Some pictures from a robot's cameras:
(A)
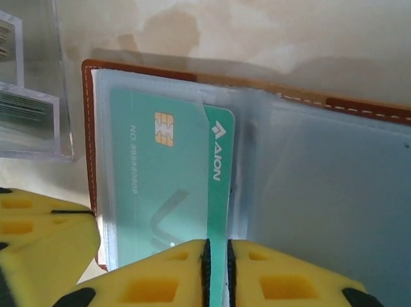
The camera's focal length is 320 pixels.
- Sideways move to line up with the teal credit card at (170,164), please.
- 16 mm to the left
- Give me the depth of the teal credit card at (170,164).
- 107 mm
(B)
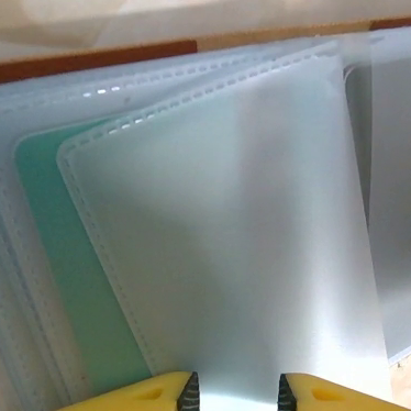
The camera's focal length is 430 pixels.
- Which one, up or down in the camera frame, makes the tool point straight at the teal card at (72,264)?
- Up
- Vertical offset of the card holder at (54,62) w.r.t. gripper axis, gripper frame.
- 67 mm up
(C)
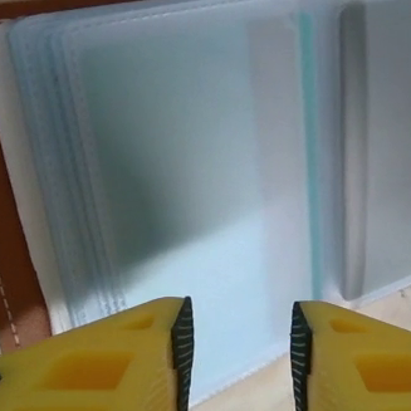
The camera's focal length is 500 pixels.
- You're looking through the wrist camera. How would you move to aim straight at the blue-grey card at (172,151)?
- 14 mm to the left and 27 mm up
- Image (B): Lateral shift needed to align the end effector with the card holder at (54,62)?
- 29 mm to the left
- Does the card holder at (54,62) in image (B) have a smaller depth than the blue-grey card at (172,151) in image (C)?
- Yes
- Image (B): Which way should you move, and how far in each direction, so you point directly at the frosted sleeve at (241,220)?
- 1 mm to the right and 39 mm up
